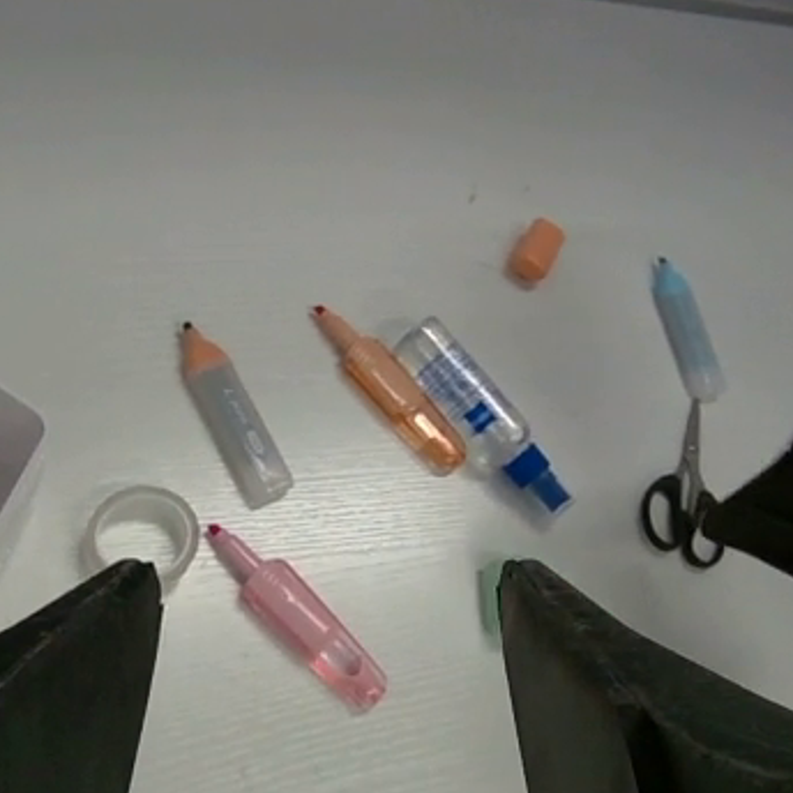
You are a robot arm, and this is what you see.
the pink marker seen at [280, 600] real-world length - 115mm.
the pink marker seen at [280, 600] grip opening - 27mm.
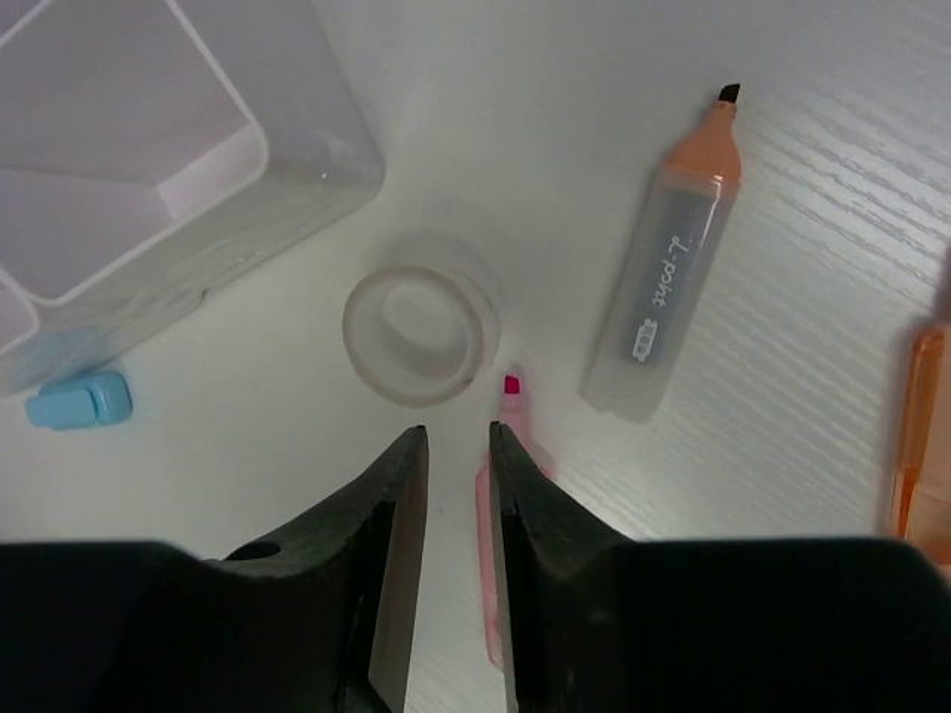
the orange marker seen at [694, 192] real-world length - 103mm.
the orange marker seen at [694, 192] grip opening - 24mm.
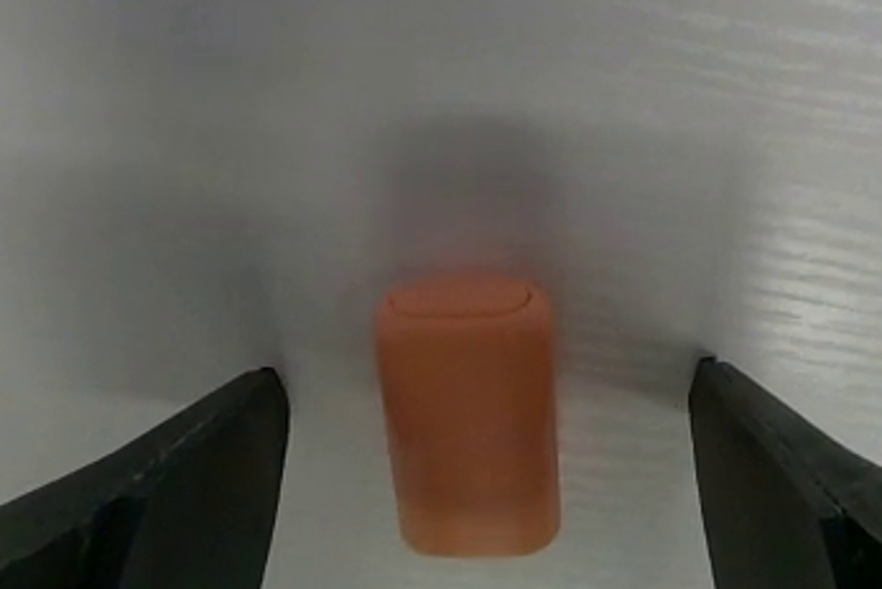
the orange-capped marker seen at [462, 340] real-world length - 42mm.
the orange-capped marker seen at [462, 340] grip opening - 24mm.
